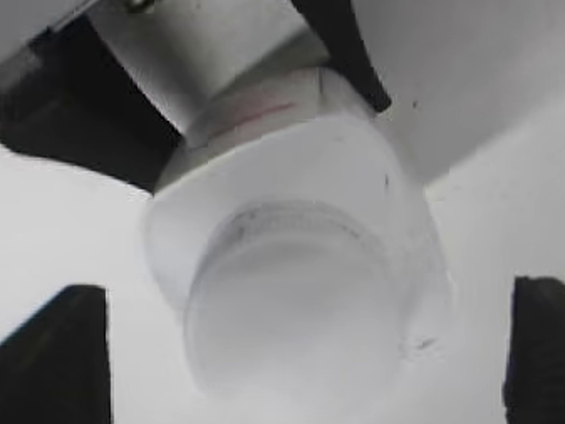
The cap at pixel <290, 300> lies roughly 2.9 centimetres from the fingertips.
